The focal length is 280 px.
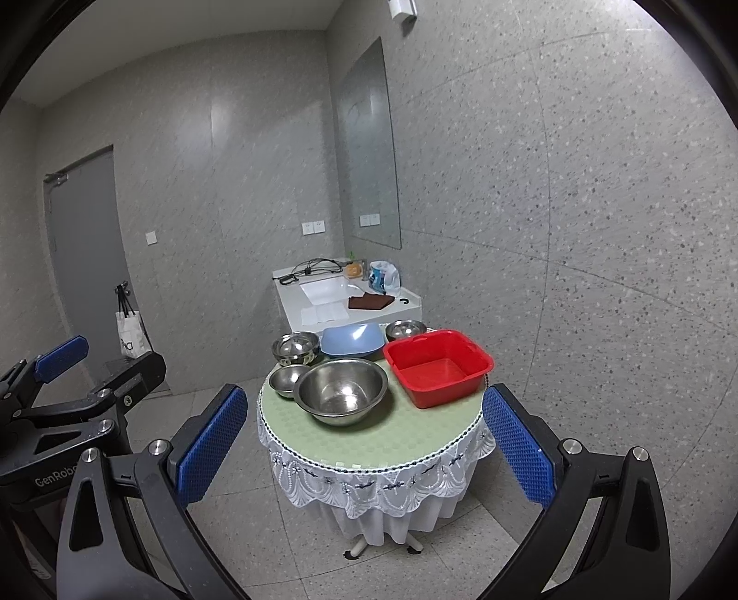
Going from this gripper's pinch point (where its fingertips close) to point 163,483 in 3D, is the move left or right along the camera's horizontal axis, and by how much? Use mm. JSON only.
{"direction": "left", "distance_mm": 58}

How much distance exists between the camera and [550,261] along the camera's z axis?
0.642 m

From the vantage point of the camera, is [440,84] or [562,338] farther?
[440,84]

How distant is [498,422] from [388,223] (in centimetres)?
144.9

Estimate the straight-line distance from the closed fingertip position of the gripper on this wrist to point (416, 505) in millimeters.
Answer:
550

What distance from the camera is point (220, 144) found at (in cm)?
163.1

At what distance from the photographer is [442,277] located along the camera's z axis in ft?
3.751

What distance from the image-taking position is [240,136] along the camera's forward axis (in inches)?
65.77

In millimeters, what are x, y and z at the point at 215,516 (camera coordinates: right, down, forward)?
(-806, 1130, 1047)

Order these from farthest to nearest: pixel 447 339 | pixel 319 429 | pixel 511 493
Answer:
pixel 511 493 > pixel 447 339 > pixel 319 429

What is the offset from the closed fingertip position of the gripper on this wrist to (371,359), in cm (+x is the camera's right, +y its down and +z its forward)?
(1.4, 12.3, 67.7)

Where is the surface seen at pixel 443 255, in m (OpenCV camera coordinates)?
(0.305, -0.193, 1.095)

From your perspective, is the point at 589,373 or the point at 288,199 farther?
the point at 288,199

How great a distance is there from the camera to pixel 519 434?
84 mm

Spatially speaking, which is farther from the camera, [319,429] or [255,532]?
[255,532]

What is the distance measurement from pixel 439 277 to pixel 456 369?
1.698 feet

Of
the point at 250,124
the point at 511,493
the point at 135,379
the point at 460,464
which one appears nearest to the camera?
the point at 135,379

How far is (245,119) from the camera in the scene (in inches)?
64.50

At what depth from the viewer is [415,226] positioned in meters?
1.237

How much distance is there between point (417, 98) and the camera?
93.8 cm

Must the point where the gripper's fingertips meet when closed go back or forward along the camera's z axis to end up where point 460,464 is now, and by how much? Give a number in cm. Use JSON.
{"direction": "forward", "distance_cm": 37.0}

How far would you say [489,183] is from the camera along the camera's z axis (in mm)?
776

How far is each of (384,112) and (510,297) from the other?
3.518 feet

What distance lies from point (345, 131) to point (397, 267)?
3.489ft

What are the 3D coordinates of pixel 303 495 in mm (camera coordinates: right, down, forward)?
(-141, 428, 523)

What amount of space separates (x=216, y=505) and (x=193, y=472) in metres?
1.670

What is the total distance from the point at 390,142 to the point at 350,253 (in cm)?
104.1
